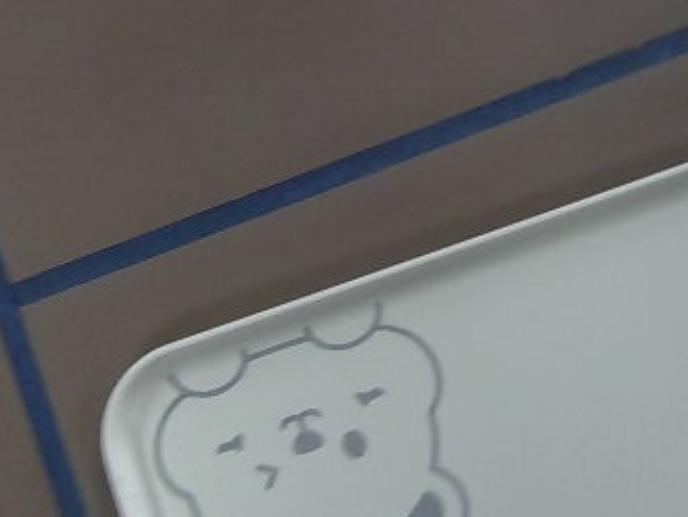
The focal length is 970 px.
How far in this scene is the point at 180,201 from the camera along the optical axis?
382 mm

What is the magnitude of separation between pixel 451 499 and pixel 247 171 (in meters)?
0.150

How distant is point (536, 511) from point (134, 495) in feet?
0.505

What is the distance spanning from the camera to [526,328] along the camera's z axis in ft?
1.252

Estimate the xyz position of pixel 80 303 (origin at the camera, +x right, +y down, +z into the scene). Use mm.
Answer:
(-103, 18, 380)

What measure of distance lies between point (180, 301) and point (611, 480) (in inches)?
7.12

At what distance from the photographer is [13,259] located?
380mm

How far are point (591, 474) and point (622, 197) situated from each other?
0.355 ft

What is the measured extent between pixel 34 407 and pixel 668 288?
251 mm

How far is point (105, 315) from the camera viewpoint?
1.247 feet

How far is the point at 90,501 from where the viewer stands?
0.377m

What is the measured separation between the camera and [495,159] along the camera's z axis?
38.4 centimetres

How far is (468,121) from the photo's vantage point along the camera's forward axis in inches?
15.15

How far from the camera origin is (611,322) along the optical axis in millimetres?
382

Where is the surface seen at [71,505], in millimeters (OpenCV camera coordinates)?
(-105, 95, 377)

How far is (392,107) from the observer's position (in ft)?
1.261

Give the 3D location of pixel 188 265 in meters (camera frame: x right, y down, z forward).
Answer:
(-0.061, 0.003, 0.381)

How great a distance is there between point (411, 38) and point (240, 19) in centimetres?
6.9
